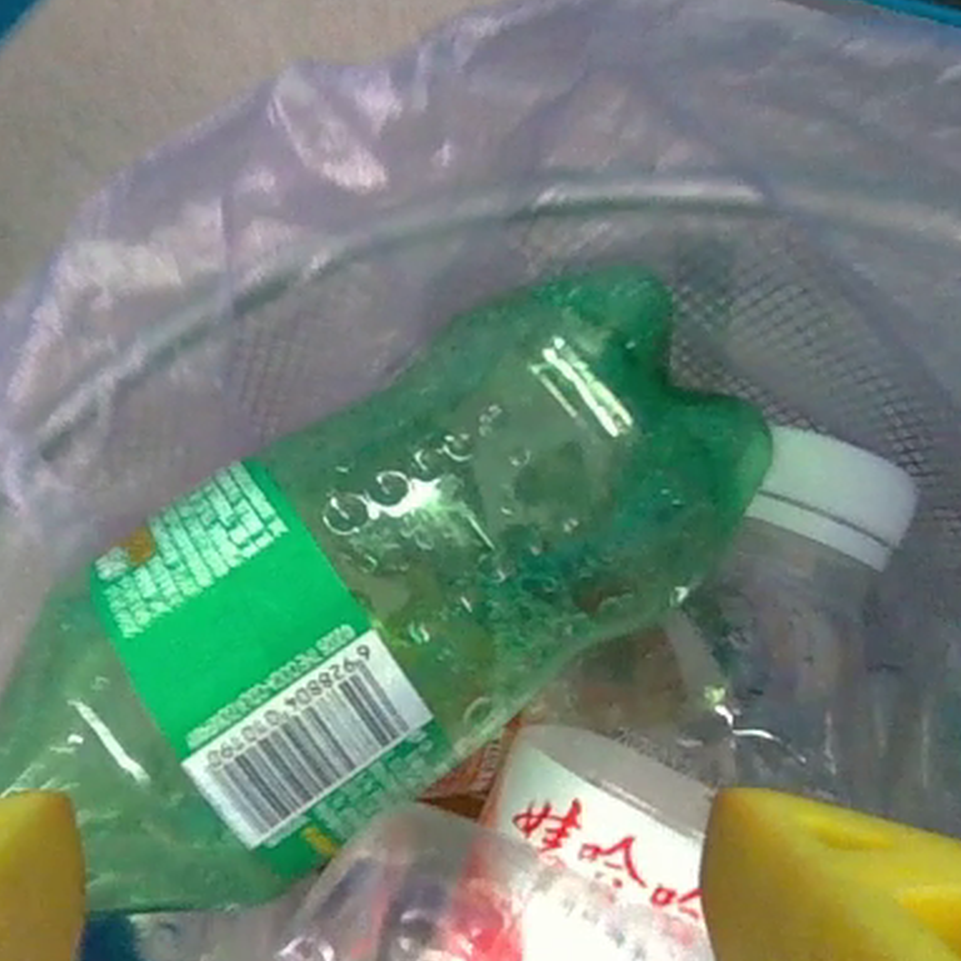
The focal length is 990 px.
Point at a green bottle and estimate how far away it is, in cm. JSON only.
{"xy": [329, 623], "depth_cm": 13.6}
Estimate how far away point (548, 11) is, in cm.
13.6
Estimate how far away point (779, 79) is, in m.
0.130
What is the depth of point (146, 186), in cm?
15.9
